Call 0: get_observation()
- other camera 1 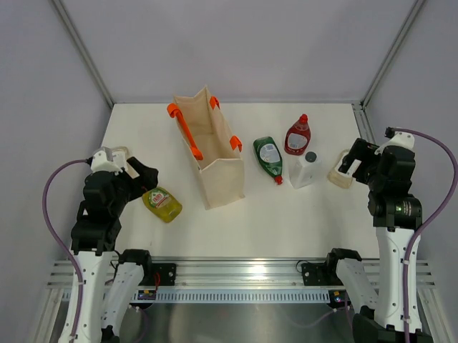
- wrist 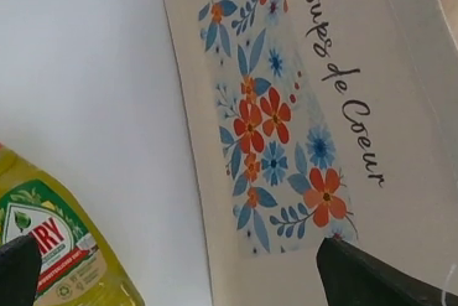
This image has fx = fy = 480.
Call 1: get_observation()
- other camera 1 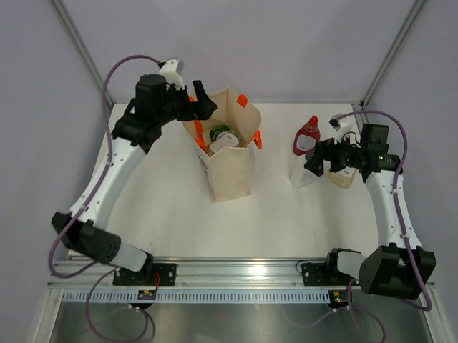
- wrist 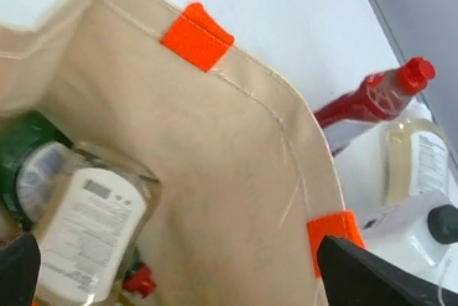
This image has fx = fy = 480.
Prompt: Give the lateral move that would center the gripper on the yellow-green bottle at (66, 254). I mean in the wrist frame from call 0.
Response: 79 mm left to line up with the yellow-green bottle at (66, 254).

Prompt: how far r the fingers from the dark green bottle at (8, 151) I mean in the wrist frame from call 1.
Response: That's about 328 mm.

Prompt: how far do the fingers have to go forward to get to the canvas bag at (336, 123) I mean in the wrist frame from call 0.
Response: About 144 mm, forward only.

